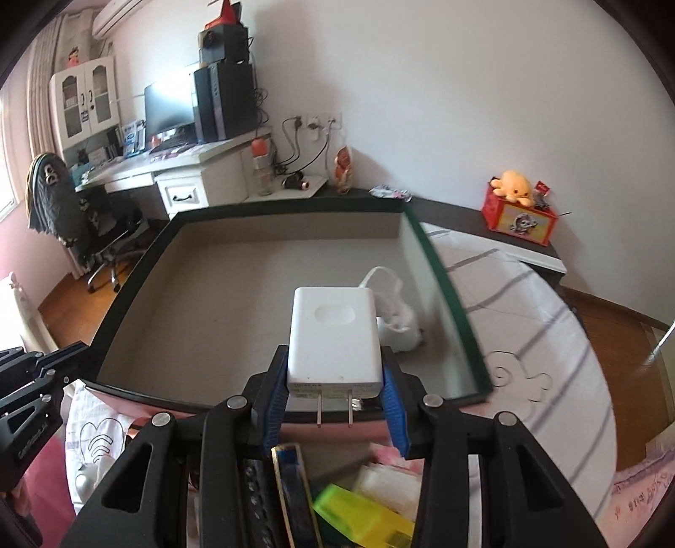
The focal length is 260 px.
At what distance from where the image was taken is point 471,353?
0.142 m

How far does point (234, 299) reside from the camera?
241 millimetres

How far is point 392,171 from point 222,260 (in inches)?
42.83

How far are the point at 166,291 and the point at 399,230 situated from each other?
277mm

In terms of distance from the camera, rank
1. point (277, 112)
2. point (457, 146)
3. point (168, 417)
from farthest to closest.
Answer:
point (277, 112)
point (457, 146)
point (168, 417)

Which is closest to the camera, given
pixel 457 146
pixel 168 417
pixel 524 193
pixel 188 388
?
pixel 168 417

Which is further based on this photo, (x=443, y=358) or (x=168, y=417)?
(x=443, y=358)

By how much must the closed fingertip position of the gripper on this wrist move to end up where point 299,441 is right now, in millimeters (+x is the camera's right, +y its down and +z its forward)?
(-20, 54, 5)

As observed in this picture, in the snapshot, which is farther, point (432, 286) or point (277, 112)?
point (277, 112)

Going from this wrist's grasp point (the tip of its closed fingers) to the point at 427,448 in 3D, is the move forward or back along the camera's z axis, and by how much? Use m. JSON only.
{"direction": "back", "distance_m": 0.067}

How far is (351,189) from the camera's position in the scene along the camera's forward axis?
1226 mm

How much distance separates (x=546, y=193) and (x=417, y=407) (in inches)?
55.38

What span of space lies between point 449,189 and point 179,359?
126.8 centimetres

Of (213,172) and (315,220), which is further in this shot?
(213,172)

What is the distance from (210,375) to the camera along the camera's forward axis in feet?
0.594

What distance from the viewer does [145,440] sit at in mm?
50

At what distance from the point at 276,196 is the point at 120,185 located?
2.875 feet

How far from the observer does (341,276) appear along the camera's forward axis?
0.264 metres

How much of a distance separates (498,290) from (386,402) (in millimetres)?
231

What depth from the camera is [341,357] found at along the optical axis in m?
0.101

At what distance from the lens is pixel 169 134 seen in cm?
120.9

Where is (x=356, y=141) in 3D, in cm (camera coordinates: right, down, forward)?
(11.3, -69.5, 108.9)

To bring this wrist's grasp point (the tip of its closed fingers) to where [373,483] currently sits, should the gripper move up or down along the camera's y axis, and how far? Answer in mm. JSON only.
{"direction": "down", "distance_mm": 71}

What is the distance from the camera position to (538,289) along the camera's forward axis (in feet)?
0.805

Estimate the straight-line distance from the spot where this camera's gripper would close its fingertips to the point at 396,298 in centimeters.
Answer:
7.3

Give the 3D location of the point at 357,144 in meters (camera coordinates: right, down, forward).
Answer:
(0.117, -0.681, 1.096)

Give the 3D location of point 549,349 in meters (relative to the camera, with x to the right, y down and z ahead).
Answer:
(0.215, 0.060, 0.184)
